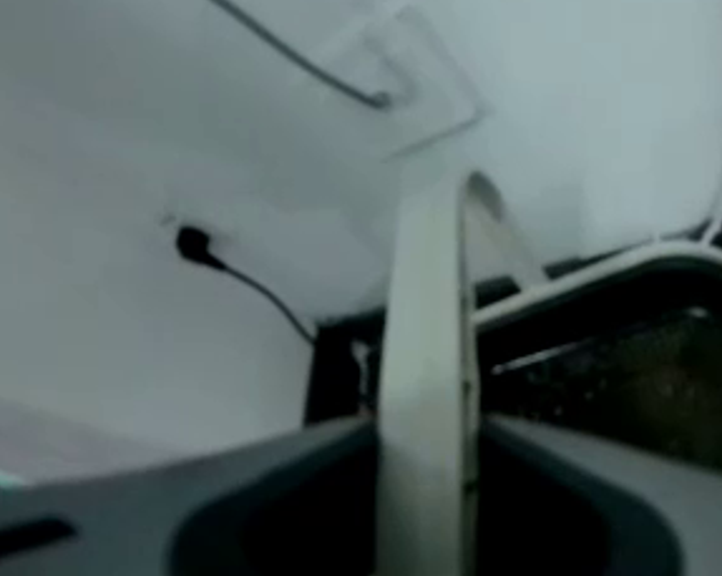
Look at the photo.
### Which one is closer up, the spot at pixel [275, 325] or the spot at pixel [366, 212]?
The spot at pixel [366, 212], by the look of it.

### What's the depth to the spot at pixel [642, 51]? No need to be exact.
It's roughly 0.15 m from the lens.

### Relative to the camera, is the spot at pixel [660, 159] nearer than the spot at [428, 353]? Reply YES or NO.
NO

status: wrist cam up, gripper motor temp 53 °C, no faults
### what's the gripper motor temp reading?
53 °C

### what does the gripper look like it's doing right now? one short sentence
It seems to be gripping or closing around a pale upright bar.

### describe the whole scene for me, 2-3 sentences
A pale upright bar with a curved top stands between two grey and black gripper fingers, in front of a plain light wall. A black plug with a cable is on the wall to the left, and another dark cable runs in from the top to a squarish fitting. On the right there's a dark panel with a pale rounded rim, and the picture is blurry overall.

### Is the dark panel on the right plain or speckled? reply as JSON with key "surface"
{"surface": "speckled"}

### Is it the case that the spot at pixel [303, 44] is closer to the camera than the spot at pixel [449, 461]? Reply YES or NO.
NO

